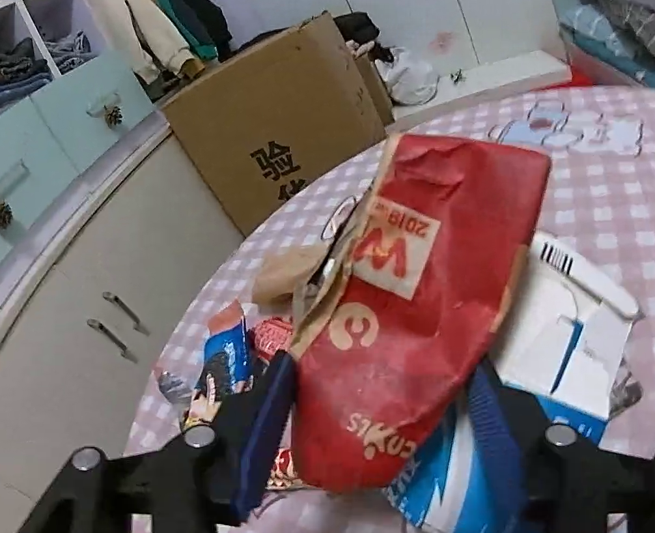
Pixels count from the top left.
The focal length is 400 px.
Query: Which lies at the greater depth: the point at (506, 135) or the point at (79, 432)? Return JSON.
Result: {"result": "point at (79, 432)"}
Query: Which lies at the greater depth: the point at (71, 199) or the point at (332, 319)? Return JSON.
Result: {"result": "point at (71, 199)"}
Query: Which lies at the greater depth: the point at (66, 186) or the point at (426, 56)? Return JSON.
Result: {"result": "point at (426, 56)"}
Query: Say the depth of the point at (122, 363). Measure in mm. Return JSON.
Result: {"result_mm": 695}
